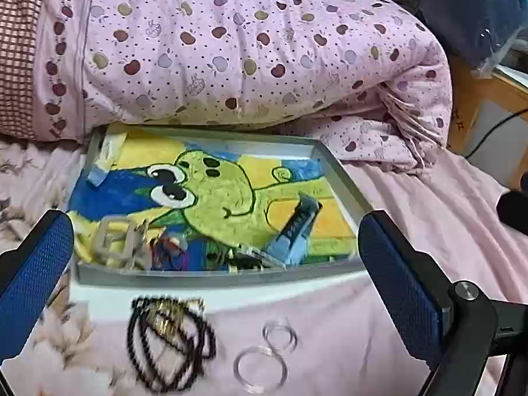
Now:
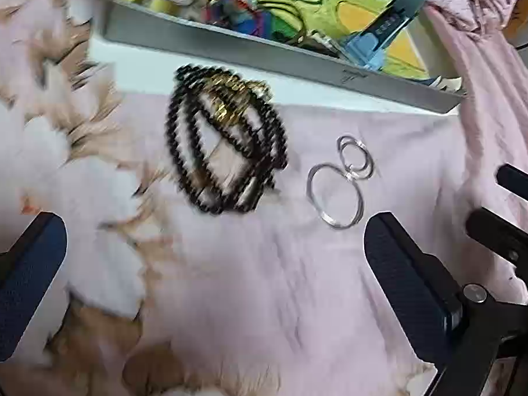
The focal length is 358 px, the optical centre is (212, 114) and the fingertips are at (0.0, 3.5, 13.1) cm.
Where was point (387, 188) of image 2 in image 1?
[312, 353]
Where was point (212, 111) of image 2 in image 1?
[158, 328]
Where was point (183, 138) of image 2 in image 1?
[137, 349]
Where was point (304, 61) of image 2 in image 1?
[225, 279]
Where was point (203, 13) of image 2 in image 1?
[147, 254]
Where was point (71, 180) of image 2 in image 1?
[67, 380]
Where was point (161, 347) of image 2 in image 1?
out of view
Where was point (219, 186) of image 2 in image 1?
[163, 379]
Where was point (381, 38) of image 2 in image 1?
[292, 238]
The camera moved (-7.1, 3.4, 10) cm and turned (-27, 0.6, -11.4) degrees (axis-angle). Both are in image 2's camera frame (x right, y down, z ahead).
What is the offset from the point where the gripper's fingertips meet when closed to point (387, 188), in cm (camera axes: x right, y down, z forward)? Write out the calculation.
Match in image 1: (312, 353)
Lens distortion: too large to triangulate
Estimated depth: about 23.1 cm
Right of the camera: about 12.6 cm
Down from the camera: about 5.3 cm
From the fingertips = (right, down, depth) - fingertips = (12.6, 5.3, 23.1) - (0.0, 3.5, 13.1) = (12.6, 1.8, 10.0) cm
Between the fingers? no
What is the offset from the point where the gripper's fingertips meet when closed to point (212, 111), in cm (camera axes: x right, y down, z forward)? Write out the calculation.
Match in image 1: (158, 328)
Lens distortion: too large to triangulate
Estimated depth: about 21.5 cm
Right of the camera = (x - centre x) * depth / focal length = (212 - 212) * 21.5 / 358 = 0.0 cm
Down from the camera = (y - centre y) * depth / focal length = (111 - 114) * 21.5 / 358 = -0.2 cm
From the fingertips = (right, down, depth) - fingertips = (0.0, -0.2, 21.5) - (0.0, 3.5, 13.1) = (0.0, -3.7, 8.4) cm
Between the fingers? no
